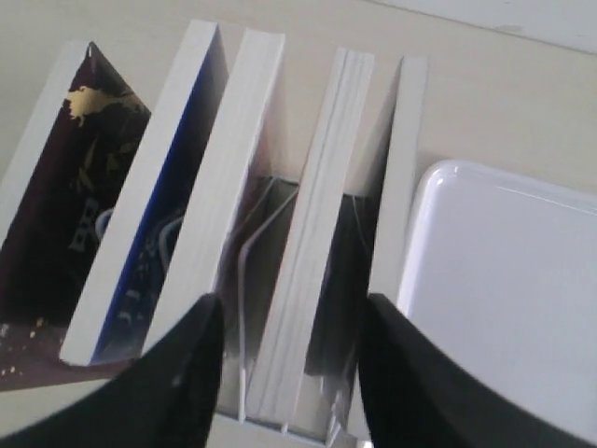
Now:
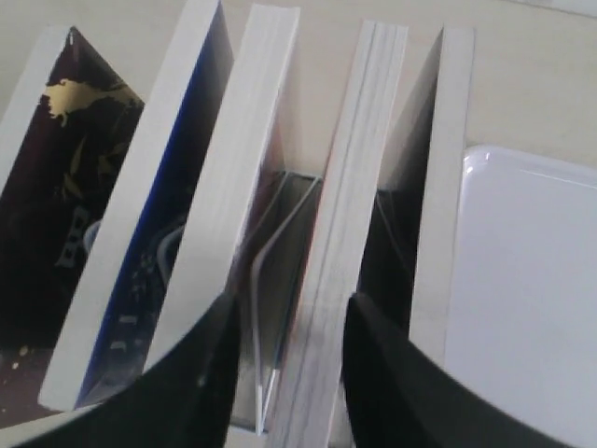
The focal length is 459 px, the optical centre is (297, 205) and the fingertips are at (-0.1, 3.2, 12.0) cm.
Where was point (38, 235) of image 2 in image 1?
[56, 220]
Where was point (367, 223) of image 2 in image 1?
[333, 228]
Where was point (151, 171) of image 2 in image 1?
[155, 173]
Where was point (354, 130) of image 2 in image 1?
[326, 141]
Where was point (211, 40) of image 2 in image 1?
[209, 60]
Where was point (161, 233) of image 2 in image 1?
[163, 222]
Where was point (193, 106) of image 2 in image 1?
[193, 116]
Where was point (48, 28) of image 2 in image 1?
[68, 42]
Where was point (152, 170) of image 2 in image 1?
[155, 172]
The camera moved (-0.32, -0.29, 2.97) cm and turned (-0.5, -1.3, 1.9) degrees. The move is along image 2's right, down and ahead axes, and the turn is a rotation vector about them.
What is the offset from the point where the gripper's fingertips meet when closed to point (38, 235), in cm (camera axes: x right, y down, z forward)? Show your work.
Same point in image 1: (56, 220)
Lens distortion: small
Corrected for the turn = (56, 220) rotated by (0.5, 1.3, -1.9) degrees = (70, 224)
Shift in x = 70 - 38 = 32 px
Pixels from centre = 70 - 297 = -227 px
Depth = (focal length * move right - pixels from centre * move ahead) / shift = (459 * (-0.32) - (-227) * 2.97) / 32 = (-146.88 - (-674.19)) / 32 = 527.31 / 32 = 16.5 cm
Right of the camera = (x - centre x) * depth / focal length = (38 - 297) * 16.5 / 459 = -9.3 cm
Down from the camera = (y - centre y) * depth / focal length = (235 - 205) * 16.5 / 459 = 1.1 cm
Offset = (right, down, depth) - fingertips = (-9.3, 1.1, 16.5) - (-0.1, 3.2, 12.0) = (-9.2, -2.1, 4.5) cm
Between the fingers? no
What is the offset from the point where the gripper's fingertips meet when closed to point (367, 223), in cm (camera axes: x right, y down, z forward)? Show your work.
Same point in image 1: (333, 228)
Lens distortion: small
Corrected for the turn = (333, 228) rotated by (0.5, 1.3, -1.9) degrees = (344, 223)
Shift in x = 344 - 367 = -23 px
Pixels from centre = 344 - 297 = 47 px
Depth = (focal length * move right - pixels from centre * move ahead) / shift = (459 * (-0.32) - 47 * 2.97) / (-23) = (-146.88 - 139.59) / (-23) = -286.47 / (-23) = 12.5 cm
Right of the camera = (x - centre x) * depth / focal length = (367 - 297) * 12.5 / 459 = 1.9 cm
Down from the camera = (y - centre y) * depth / focal length = (223 - 205) * 12.5 / 459 = 0.5 cm
Offset = (right, down, depth) - fingertips = (1.9, 0.5, 12.5) - (-0.1, 3.2, 12.0) = (2.0, -2.7, 0.5) cm
Between the fingers? no
